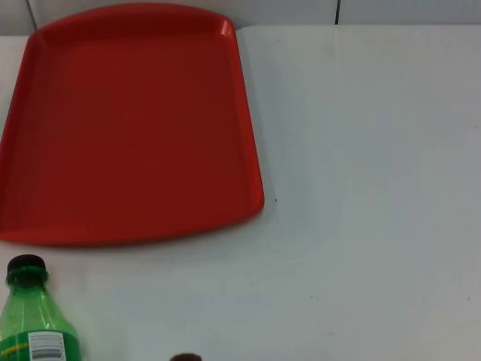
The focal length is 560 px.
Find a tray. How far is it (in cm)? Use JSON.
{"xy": [123, 121], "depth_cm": 61.6}
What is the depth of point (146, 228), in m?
0.50
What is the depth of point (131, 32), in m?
0.72
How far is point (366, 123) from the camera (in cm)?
60.2
